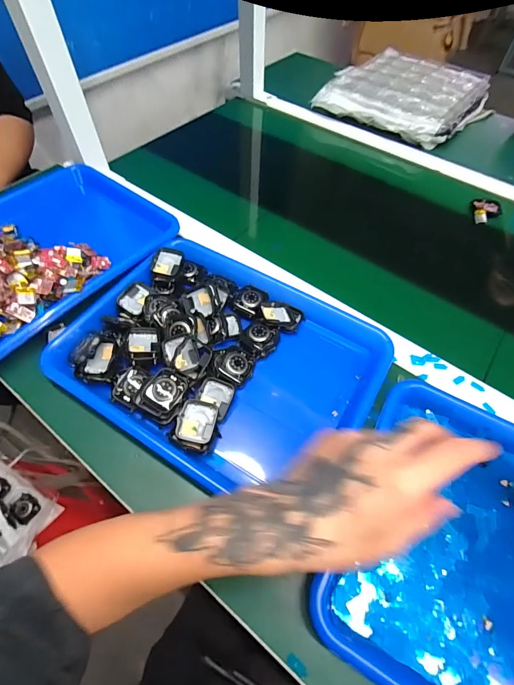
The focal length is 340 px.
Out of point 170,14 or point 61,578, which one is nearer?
point 61,578

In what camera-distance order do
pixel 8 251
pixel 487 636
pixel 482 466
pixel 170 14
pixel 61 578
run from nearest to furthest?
pixel 61 578 < pixel 487 636 < pixel 482 466 < pixel 8 251 < pixel 170 14

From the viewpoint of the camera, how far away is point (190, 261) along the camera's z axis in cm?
46.2

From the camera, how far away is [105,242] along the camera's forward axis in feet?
2.023

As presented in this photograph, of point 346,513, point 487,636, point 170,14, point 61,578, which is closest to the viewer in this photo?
point 346,513

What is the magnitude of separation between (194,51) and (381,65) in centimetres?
80.5

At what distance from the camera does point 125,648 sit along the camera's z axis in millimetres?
741

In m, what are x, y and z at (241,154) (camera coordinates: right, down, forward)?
(-0.038, -0.470, 0.853)

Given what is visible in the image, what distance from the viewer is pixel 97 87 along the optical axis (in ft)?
3.457

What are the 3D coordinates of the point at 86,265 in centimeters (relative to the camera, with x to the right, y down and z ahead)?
(-22.6, -10.2, 45.1)

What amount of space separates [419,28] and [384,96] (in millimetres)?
1178

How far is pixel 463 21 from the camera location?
142.4 centimetres

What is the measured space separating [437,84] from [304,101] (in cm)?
27.7

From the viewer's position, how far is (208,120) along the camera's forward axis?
2.418ft

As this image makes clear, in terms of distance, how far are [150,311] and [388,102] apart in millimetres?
647

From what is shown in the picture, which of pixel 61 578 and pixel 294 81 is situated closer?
pixel 61 578

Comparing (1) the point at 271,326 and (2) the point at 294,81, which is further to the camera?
(2) the point at 294,81

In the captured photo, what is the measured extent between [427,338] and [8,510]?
70.8cm

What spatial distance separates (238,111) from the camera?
2.572 feet

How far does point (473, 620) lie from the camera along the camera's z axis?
0.913 ft

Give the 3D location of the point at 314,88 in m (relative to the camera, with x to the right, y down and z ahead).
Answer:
(0.129, -0.566, 0.760)

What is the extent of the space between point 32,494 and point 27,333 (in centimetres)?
35.6

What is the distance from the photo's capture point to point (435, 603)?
28.4 cm
